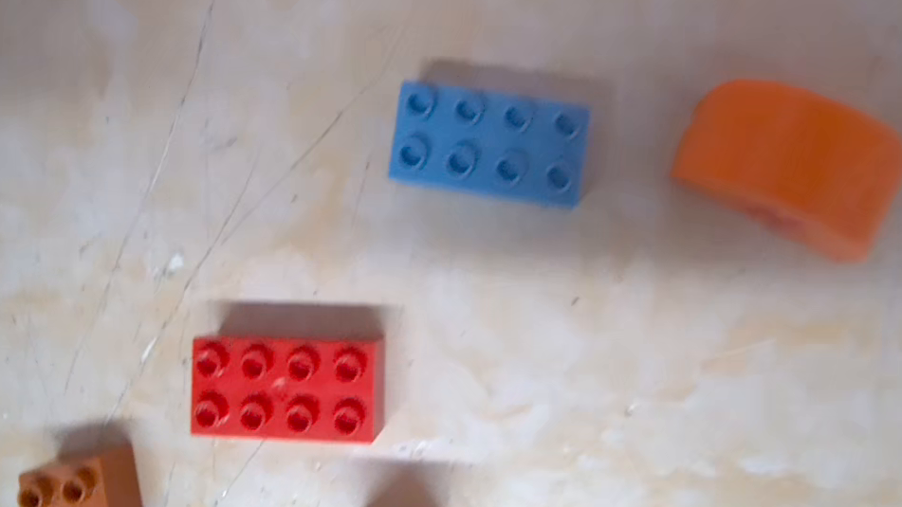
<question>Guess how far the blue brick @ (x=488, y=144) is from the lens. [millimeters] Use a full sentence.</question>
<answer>In camera coordinates, the blue brick @ (x=488, y=144) has a depth of 212 mm.</answer>
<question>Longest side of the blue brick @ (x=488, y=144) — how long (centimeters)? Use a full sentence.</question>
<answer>Measured end to end, the blue brick @ (x=488, y=144) is approximately 6.3 cm.</answer>
